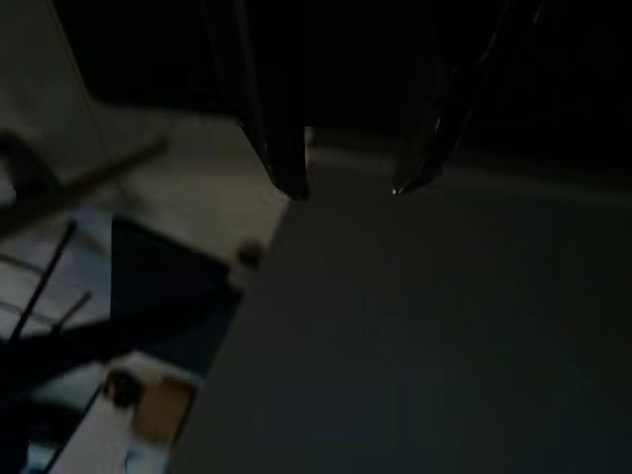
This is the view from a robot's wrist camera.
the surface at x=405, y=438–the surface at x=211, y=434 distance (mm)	192
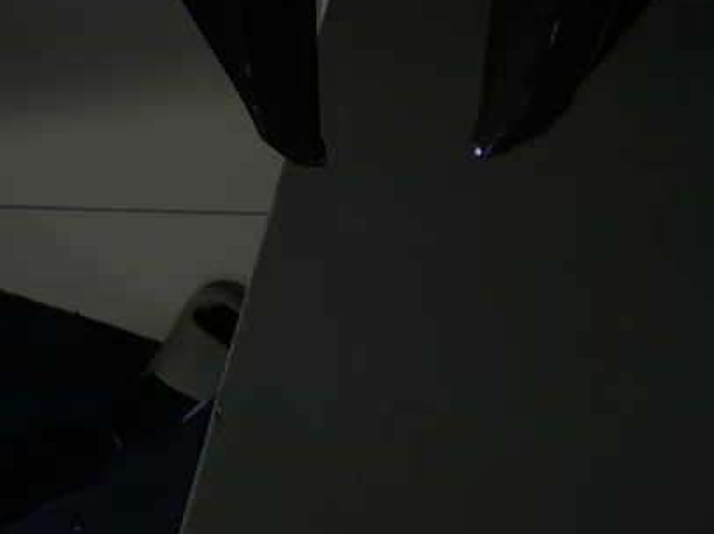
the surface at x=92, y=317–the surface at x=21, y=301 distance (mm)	90
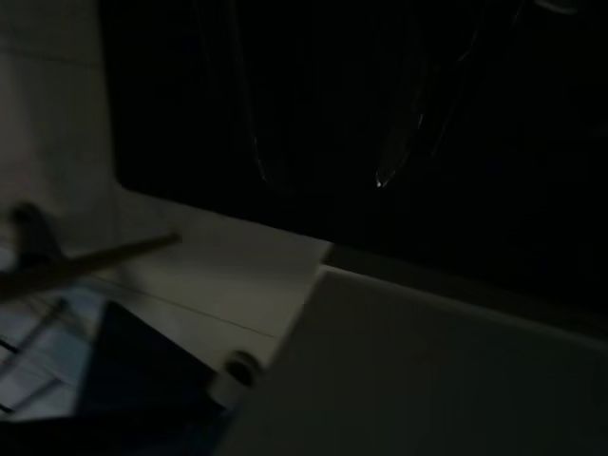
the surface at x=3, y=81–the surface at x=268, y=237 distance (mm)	735
